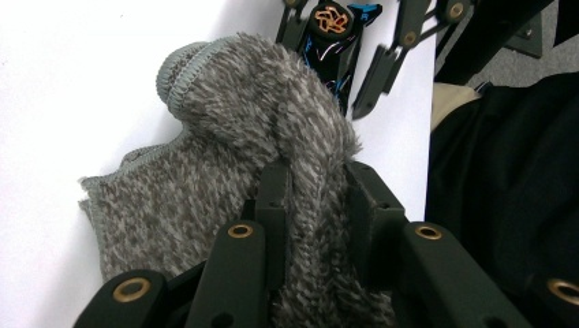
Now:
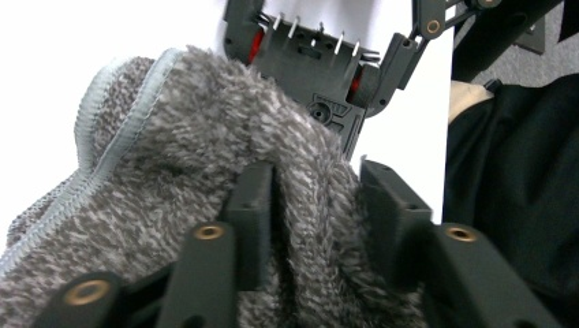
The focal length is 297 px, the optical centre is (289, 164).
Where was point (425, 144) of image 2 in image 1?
[412, 134]
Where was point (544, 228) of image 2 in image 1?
[523, 209]
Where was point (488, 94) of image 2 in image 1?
[476, 95]
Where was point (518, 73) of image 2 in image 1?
[516, 76]
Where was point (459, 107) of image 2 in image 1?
[449, 107]
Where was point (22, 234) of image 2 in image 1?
[91, 204]
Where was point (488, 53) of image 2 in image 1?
[478, 58]
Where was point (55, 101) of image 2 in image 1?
[108, 103]
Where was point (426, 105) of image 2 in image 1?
[413, 102]
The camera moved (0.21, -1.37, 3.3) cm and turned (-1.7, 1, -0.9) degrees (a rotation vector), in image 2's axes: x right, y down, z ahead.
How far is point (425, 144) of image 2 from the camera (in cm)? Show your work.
In image 1: (412, 134)
Lens distortion: small
Corrected for the turn = (412, 134) rotated by (1.7, -1, 0.9) degrees = (407, 127)
Shift in x = 407 − 425 = -18 px
Pixels from centre = 407 − 289 = 118 px
Depth = (focal length × move right − pixels from centre × move ahead) / shift = (297 × 0.21 − 118 × 3.3) / (-18) = (62.37 − 389.4) / (-18) = -327.03 / (-18) = 18.2 cm
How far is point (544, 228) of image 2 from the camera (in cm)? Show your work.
In image 1: (523, 209)
Lens distortion: small
Corrected for the turn = (523, 209) rotated by (1.7, -1, 0.9) degrees = (513, 203)
Shift in x = 513 − 544 = -31 px
Pixels from centre = 513 − 289 = 224 px
Depth = (focal length × move right − pixels from centre × move ahead) / shift = (297 × 0.21 − 224 × 3.3) / (-31) = (62.37 − 739.2) / (-31) = -676.83 / (-31) = 21.8 cm
